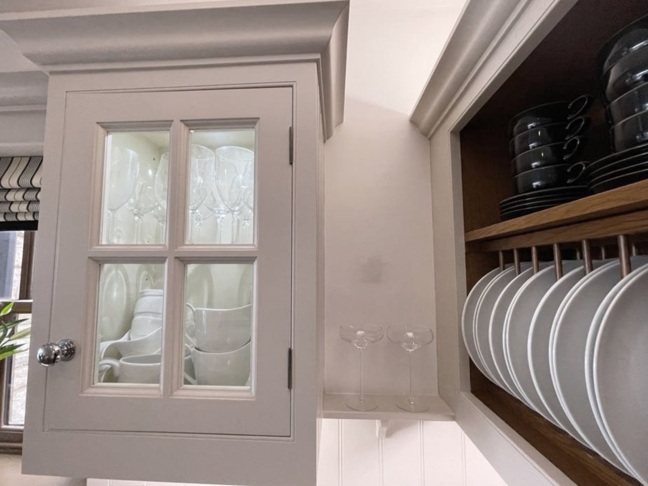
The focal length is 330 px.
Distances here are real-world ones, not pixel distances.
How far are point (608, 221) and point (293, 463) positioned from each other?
609 millimetres

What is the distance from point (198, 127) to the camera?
0.67 m

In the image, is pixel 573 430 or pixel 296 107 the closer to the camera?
pixel 573 430

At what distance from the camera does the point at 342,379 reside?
3.15 ft

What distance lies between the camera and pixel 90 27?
2.10ft

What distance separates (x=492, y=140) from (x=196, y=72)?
0.72m

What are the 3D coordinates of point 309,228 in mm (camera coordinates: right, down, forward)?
(-28, -26, 613)

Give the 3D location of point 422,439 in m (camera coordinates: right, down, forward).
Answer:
(0.28, 0.55, 0.91)

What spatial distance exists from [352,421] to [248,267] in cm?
59

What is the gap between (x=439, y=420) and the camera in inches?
31.6

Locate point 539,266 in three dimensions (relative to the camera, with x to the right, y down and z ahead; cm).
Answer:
(41, 5, 63)

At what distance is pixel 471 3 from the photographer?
0.57 metres

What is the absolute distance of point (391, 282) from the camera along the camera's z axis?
98cm

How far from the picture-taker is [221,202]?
0.69 m

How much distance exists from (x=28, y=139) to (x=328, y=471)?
131cm

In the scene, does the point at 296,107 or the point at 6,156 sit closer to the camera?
the point at 296,107

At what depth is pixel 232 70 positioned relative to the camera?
2.18 feet

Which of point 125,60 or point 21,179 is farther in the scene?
point 21,179

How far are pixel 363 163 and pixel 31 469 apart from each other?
1036mm

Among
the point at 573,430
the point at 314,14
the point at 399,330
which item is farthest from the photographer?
the point at 399,330

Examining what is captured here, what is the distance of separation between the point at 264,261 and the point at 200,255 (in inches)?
4.9

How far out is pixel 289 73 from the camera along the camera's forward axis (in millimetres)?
655

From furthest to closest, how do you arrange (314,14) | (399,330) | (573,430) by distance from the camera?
(399,330)
(314,14)
(573,430)
